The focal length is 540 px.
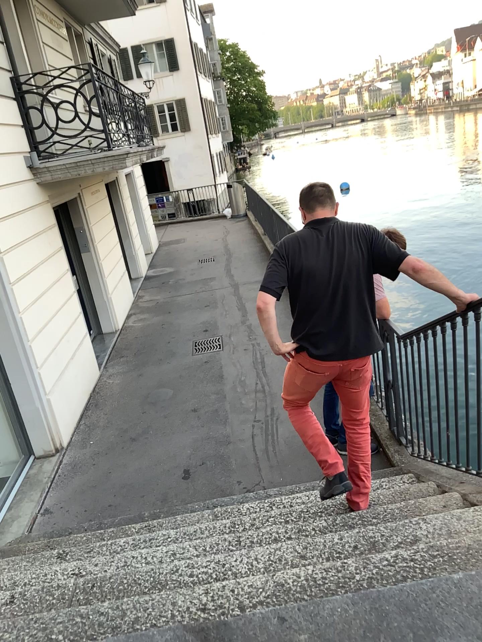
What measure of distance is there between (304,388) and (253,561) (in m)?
0.88

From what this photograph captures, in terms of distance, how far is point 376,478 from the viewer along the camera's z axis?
3.34 meters

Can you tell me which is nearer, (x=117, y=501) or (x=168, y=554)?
(x=168, y=554)

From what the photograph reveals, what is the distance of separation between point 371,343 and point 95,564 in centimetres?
169

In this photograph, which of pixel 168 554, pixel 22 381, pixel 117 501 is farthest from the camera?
pixel 22 381

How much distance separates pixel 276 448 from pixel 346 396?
203cm

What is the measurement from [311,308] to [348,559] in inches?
42.2

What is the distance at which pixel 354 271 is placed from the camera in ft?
7.97

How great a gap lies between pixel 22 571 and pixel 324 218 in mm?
2267

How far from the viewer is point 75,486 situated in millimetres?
4473

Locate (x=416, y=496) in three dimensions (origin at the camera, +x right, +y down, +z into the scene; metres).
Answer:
(0.91, 0.93, 2.80)

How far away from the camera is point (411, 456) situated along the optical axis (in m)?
3.56

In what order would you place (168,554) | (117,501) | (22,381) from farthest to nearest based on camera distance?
(22,381) > (117,501) > (168,554)

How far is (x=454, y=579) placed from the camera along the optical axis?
160cm

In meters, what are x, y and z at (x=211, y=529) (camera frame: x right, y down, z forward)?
(-0.17, 1.14, 2.92)

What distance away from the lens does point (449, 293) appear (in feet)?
7.69

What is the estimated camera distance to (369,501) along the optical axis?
2.78 metres

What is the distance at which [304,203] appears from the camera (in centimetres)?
257

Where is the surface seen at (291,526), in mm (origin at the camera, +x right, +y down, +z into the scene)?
(243, 1023, 2643)

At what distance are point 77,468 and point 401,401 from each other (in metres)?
2.87

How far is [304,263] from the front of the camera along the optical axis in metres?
2.44
